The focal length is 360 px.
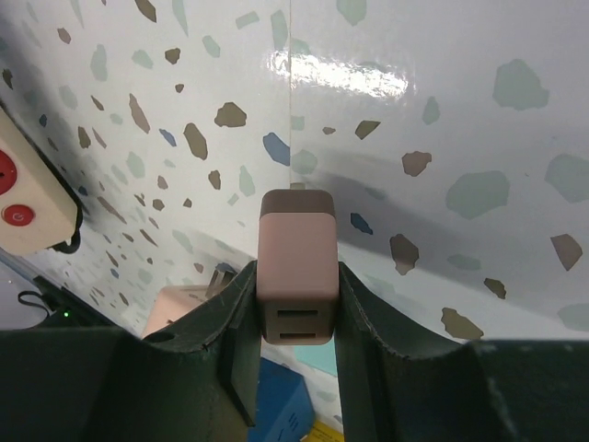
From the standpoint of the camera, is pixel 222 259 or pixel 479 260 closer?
pixel 479 260

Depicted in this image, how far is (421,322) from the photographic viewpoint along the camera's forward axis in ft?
0.543

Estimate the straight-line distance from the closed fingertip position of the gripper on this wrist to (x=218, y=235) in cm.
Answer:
8.2

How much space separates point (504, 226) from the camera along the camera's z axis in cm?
11.9

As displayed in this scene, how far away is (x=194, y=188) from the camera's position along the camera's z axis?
201 mm

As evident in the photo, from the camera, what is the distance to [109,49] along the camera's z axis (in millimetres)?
174

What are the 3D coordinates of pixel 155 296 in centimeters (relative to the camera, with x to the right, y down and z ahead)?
(-13.6, 6.5, 33.4)

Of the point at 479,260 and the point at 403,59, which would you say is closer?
the point at 403,59

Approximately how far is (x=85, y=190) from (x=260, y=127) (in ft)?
0.669

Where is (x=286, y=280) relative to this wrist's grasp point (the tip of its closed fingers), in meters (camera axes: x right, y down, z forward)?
(-0.003, -0.001, -0.034)

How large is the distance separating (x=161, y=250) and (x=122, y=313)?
8.21 inches

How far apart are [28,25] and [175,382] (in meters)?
0.243

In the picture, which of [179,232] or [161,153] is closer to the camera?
[161,153]

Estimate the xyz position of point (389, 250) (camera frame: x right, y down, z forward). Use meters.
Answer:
(0.037, 0.010, 0.151)

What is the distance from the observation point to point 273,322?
0.124 m

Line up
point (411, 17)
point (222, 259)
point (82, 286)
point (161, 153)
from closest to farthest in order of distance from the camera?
point (411, 17) < point (161, 153) < point (222, 259) < point (82, 286)

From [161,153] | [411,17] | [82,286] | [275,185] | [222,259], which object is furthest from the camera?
[82,286]

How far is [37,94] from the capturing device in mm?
238

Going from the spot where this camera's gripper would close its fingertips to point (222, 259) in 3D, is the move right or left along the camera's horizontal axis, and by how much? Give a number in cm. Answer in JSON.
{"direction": "left", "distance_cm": 4.9}

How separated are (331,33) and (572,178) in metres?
0.083

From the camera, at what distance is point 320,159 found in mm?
144

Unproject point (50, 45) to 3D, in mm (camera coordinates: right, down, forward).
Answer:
(-140, -101, 199)

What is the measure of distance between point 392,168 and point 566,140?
0.051 m

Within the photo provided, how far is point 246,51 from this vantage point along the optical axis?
0.439ft

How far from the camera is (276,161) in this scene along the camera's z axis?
0.515 ft

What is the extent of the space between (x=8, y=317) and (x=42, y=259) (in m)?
0.355

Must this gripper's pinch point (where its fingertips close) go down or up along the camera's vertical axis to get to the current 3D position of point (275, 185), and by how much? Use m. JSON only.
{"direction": "up", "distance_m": 0.037}
